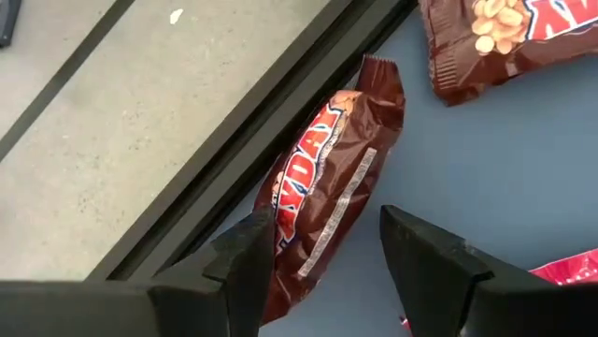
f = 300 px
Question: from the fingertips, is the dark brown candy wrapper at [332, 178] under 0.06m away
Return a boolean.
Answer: True

